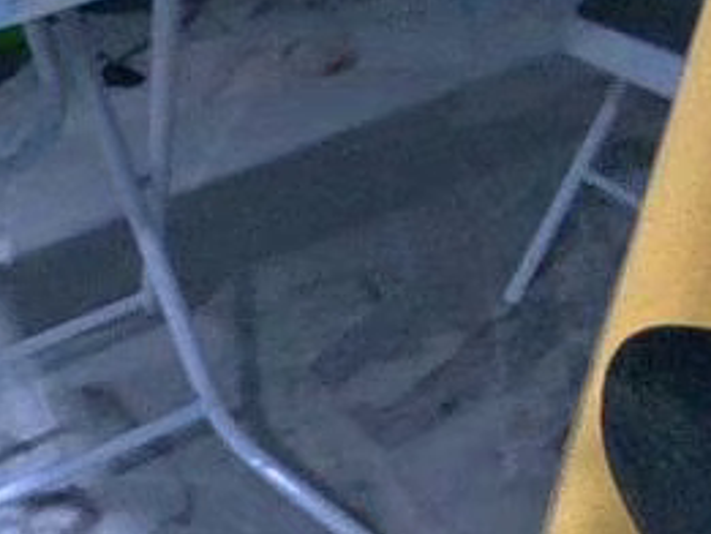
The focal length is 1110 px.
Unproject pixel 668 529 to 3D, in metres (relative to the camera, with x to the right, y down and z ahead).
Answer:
(0.026, 0.022, 0.096)

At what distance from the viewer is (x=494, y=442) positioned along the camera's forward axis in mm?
1180

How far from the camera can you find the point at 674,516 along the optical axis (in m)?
0.096

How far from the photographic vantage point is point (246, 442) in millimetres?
1059

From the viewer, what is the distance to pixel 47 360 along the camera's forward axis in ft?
4.262

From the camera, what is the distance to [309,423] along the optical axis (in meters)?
1.203

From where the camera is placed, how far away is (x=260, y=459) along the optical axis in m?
1.059

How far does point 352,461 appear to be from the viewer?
1159mm

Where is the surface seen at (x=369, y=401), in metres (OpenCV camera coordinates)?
(0.011, 0.150, 1.229)

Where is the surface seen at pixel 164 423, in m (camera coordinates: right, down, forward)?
(-0.192, 0.156, 1.076)

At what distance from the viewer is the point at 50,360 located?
1.299 metres

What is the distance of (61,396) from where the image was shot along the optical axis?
49.14 inches
